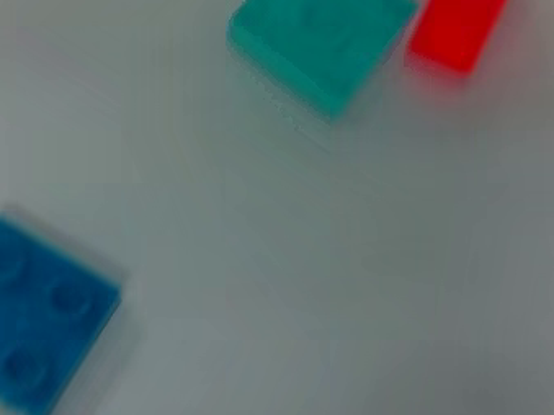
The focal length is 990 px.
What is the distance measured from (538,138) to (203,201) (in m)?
0.079

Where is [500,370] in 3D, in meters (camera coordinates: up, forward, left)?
(-0.034, 0.212, -0.047)

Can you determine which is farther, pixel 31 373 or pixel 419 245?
pixel 419 245

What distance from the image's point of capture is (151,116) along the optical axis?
0.719 feet

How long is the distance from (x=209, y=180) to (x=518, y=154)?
71 mm

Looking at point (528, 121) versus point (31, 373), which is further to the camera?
point (528, 121)

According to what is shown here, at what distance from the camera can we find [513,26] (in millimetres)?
239

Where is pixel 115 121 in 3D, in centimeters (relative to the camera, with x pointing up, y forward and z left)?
(1.9, 21.8, 3.6)

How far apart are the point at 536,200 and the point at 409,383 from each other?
0.052 metres

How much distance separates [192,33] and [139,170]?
36 millimetres

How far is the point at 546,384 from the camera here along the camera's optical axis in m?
0.212

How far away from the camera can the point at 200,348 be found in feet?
0.670

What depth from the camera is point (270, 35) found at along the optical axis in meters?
0.217

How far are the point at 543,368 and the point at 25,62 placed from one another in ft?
0.428

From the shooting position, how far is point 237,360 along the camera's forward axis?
20.5 cm

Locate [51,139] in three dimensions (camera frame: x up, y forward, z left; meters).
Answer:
(0.015, 0.214, 0.049)

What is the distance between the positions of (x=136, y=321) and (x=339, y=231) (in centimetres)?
4.8

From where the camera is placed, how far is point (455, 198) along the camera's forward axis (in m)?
0.223

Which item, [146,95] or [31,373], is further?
[146,95]

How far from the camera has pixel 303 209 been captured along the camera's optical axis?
0.217m

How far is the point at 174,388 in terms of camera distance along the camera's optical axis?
7.92 inches
